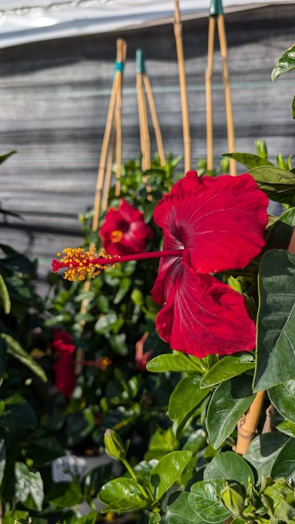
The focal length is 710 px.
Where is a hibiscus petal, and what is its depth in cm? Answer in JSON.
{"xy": [214, 220], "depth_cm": 45.5}
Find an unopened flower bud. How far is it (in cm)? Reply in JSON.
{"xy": [233, 498], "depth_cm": 44.6}
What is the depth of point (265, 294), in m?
0.42
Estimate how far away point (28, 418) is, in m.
0.73
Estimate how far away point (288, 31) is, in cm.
133.8
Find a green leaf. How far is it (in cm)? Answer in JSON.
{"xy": [228, 407], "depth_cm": 49.9}
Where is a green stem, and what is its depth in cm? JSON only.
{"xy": [134, 477], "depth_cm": 56.5}
